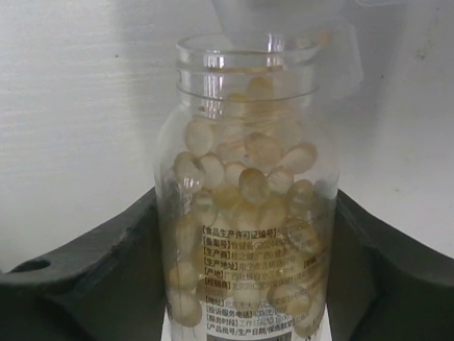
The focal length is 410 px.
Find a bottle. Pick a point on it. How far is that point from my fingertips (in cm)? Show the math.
Where the fingertips would meet: pixel (247, 187), depth ≈ 14.9 cm
Bottle: pixel (246, 167), depth ≈ 9.8 cm
Forward = object depth − fingertip depth = 9.8 − 14.9 = -5.1 cm
Right of the fingertips ≈ 0.0 cm
Down from the fingertips ≈ -1.1 cm
Straight-line distance = √(forward² + right² + down²) = √((-5.1)² + 0.0² + (-1.1)²) = 5.2 cm
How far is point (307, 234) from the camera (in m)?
0.11
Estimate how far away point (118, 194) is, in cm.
19.7
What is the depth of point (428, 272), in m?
0.07
